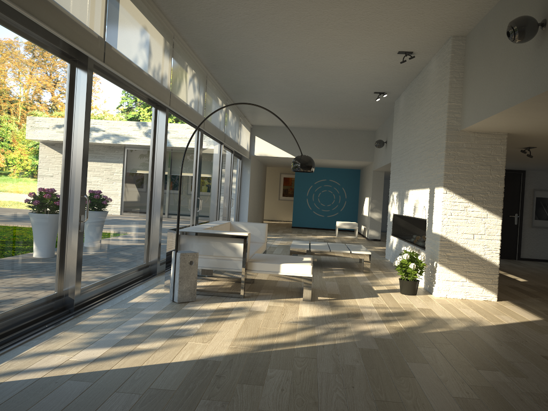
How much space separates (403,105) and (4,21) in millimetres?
6569

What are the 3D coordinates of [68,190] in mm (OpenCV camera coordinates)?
(-1725, -72, 3978)

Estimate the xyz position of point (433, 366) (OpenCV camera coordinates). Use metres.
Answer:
(1.05, 1.10, 3.13)

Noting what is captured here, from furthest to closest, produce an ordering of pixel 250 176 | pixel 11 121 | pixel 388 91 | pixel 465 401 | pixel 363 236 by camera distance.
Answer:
pixel 363 236 → pixel 250 176 → pixel 388 91 → pixel 11 121 → pixel 465 401

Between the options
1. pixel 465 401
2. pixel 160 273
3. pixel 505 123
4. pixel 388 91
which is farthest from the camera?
pixel 388 91

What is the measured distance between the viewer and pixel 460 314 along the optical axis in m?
4.71

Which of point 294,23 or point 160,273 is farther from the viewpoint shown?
point 160,273

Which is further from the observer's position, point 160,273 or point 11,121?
point 160,273

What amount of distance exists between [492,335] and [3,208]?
12.8ft

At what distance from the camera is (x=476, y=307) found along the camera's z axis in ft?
16.6

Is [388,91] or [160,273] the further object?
[388,91]

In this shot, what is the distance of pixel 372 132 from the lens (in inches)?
520

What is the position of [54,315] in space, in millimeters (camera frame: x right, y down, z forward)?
(-1741, 922, 3770)

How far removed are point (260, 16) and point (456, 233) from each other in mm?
3333

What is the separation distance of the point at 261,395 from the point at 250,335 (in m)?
1.08

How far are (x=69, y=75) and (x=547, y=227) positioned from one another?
9993 mm

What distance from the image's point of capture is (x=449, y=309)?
4.91 metres

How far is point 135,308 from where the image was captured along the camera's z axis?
4.18 meters

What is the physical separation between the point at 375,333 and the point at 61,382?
2351 millimetres

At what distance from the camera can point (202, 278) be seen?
18.9ft

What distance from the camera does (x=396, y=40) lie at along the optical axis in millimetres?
5809

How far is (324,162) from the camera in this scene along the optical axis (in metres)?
14.6

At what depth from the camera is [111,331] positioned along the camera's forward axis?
11.4 ft
